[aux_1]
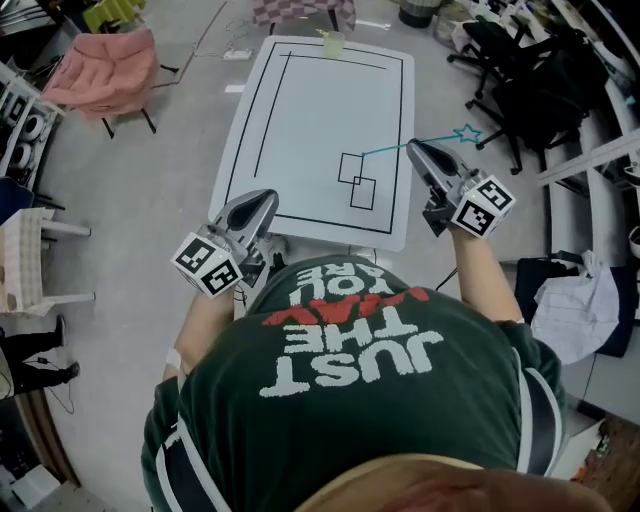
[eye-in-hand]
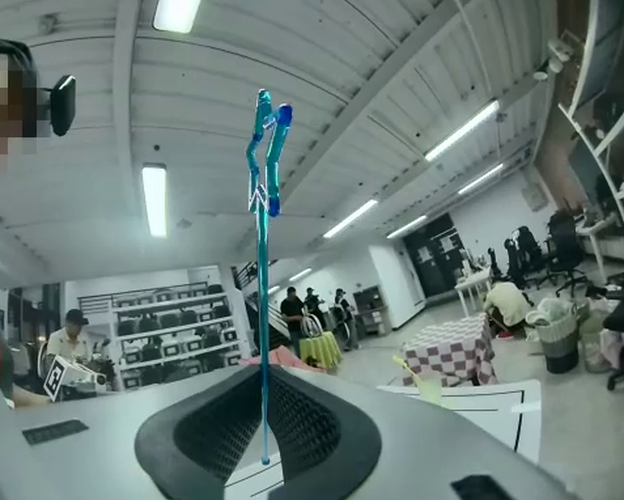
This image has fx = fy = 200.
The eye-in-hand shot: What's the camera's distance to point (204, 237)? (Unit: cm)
~317cm
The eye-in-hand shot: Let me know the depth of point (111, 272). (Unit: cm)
~272cm
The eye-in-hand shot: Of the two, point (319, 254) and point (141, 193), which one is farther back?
point (319, 254)
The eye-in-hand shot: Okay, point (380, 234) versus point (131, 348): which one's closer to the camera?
point (131, 348)
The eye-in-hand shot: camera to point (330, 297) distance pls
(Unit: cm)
~590cm
